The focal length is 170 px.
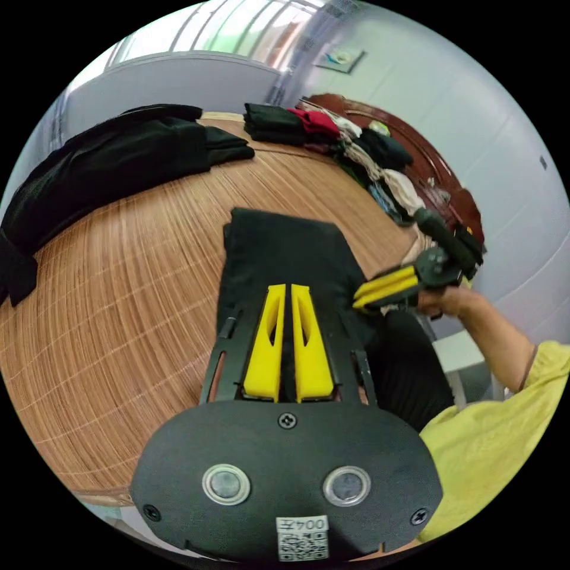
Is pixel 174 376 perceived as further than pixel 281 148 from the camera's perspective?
No

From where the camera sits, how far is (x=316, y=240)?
40.8cm

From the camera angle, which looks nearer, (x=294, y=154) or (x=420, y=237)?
(x=294, y=154)

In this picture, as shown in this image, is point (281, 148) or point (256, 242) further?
point (281, 148)

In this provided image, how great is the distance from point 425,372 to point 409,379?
0.052 meters

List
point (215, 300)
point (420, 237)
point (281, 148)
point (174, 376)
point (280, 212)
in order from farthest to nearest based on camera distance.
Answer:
point (420, 237), point (281, 148), point (280, 212), point (215, 300), point (174, 376)

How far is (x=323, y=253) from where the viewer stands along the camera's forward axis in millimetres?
398

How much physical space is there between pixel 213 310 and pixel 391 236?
0.945m

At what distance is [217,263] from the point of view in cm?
33.0

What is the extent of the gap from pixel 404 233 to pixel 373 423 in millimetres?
1272

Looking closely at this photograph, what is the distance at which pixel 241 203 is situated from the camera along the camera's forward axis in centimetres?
44.2

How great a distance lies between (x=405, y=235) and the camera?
0.943 metres

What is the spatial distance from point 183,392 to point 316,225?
0.474 metres

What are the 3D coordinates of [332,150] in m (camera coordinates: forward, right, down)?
(1.108, 0.390, -1.190)

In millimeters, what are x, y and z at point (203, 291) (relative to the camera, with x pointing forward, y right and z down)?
(294, -156, 1)

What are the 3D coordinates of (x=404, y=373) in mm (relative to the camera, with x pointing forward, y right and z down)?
(384, 346, 243)

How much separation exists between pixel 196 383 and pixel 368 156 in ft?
5.106

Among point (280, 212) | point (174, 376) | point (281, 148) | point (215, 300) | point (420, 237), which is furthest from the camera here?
point (420, 237)

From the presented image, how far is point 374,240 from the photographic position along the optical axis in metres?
0.665

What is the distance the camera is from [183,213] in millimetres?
350

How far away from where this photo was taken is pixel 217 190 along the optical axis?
0.433 metres

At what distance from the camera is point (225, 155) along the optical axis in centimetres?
50.3

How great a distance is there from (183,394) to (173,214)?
395mm
